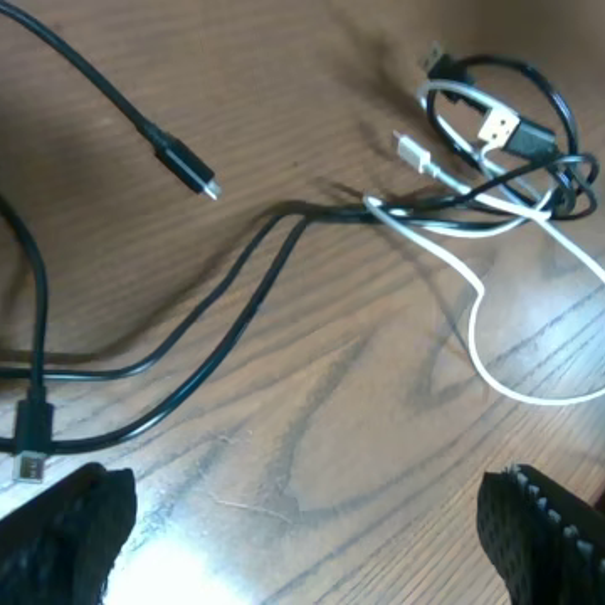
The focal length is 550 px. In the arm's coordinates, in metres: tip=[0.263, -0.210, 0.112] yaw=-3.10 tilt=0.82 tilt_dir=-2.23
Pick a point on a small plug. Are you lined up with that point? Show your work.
Small plug: pixel (34, 412)
Going straight down, the gripper lands at: (113, 433)
Offset right in the picture ~ -0.028 m
Offset up in the picture ~ 0.009 m
Picture right, in the arm's axes = (cos(yaw), sin(yaw)) = (cos(-3.10), sin(-3.10)) = (-0.999, -0.042)
Picture up, in the arm's axes = (-sin(yaw), cos(yaw)) = (0.042, -0.999)
Move = offset right * picture right + offset up * picture up = -0.028 * (-0.999, -0.042) + 0.009 * (0.042, -0.999) = (0.028, -0.008) m
Target = tip + move = (0.263, -0.210) + (0.028, -0.008) = (0.291, -0.218) m
Distance to move = sqrt(0.028**2 + (-0.008)**2) = 0.029 m
Lined up (within 0.02 m)? 0.029 >= 0.02, so no
